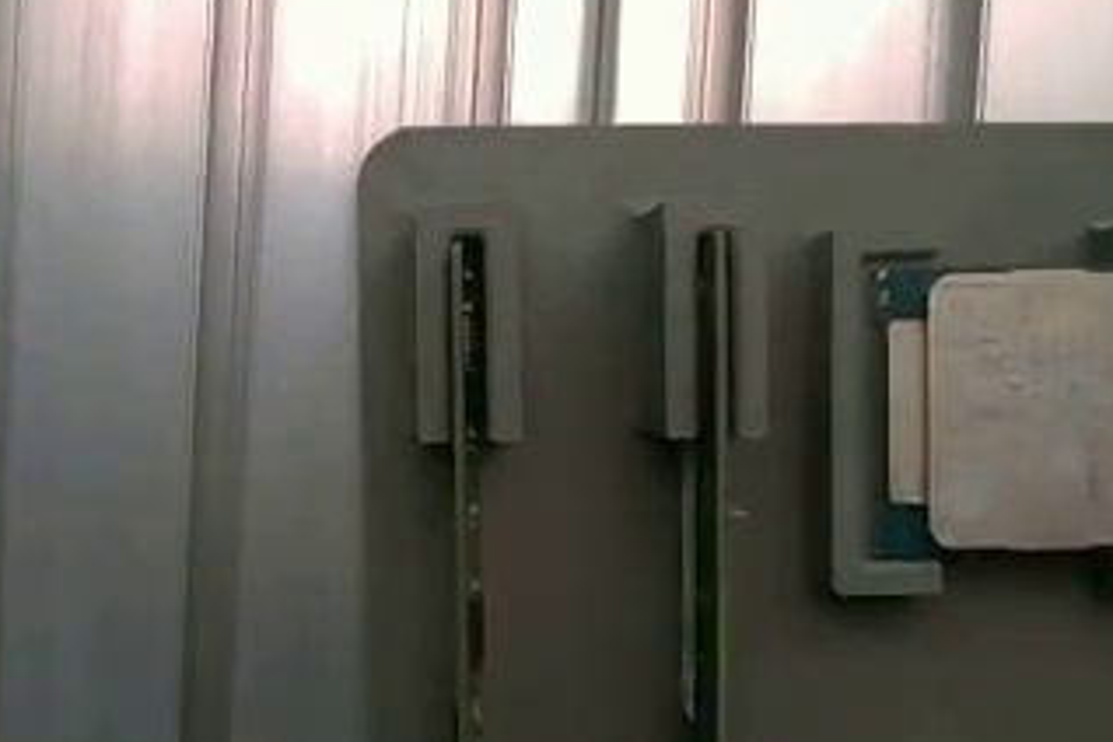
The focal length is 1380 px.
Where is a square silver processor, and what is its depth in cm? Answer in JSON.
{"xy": [1041, 383], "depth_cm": 21.2}
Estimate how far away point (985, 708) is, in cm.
22.7
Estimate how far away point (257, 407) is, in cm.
22.8
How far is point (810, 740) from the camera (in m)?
0.23
